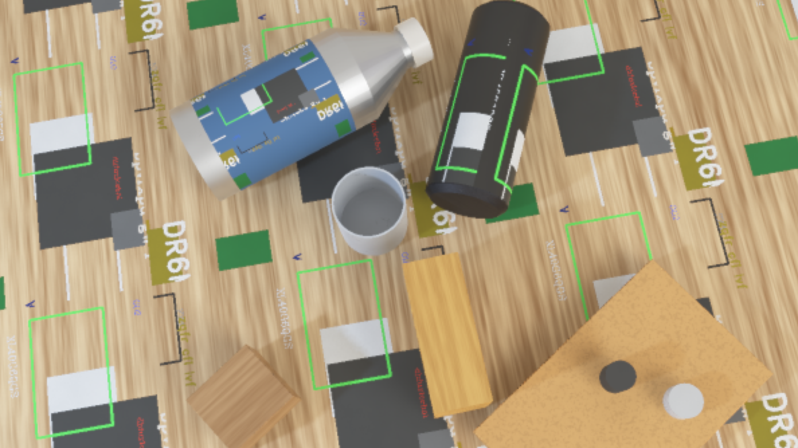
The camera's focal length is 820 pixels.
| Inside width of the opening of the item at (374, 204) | 4.3 cm |
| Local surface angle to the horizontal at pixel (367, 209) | 0 deg |
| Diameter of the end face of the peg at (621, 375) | 1.8 cm |
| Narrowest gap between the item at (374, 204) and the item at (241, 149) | 3.1 cm |
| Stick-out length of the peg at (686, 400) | 1.2 cm |
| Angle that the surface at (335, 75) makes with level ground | 18 deg |
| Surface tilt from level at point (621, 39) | 0 deg |
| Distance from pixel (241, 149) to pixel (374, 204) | 9.5 cm |
